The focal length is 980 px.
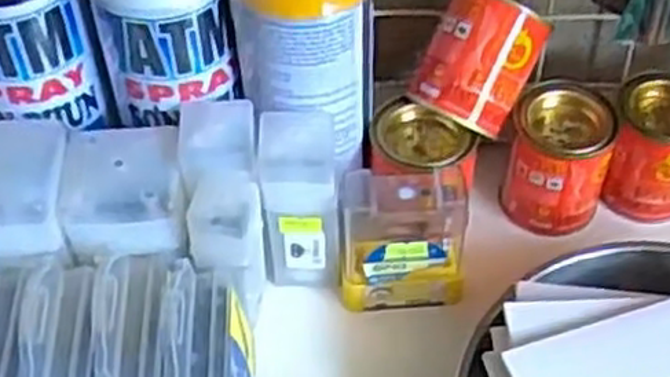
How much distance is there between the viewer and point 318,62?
0.463m

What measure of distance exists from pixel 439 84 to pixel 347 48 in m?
0.068

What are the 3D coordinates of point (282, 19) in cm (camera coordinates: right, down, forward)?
(-2.3, -7.5, 44.5)

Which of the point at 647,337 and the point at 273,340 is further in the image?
the point at 273,340

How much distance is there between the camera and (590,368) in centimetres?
41.6

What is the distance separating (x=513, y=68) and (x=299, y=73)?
11.9 centimetres

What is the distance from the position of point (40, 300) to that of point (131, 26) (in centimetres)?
13.0

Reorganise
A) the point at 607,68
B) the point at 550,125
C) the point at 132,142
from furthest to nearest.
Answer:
the point at 607,68, the point at 550,125, the point at 132,142

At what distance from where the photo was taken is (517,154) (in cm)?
52.6

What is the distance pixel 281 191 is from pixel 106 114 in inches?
4.20

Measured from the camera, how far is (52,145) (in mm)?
473

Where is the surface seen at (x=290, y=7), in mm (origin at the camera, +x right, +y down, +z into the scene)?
(-19, -80, 443)

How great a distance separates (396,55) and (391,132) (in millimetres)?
94

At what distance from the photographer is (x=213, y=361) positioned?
1.431ft

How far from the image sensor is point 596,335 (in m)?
0.429

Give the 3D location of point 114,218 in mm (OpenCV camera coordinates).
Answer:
(-102, 14, 463)

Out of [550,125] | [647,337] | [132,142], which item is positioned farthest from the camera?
[550,125]

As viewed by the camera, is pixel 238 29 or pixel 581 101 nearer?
pixel 238 29

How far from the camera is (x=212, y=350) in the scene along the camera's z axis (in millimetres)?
439

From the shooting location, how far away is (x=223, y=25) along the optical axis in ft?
1.534

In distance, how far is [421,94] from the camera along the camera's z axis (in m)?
0.512

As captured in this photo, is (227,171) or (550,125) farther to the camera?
(550,125)
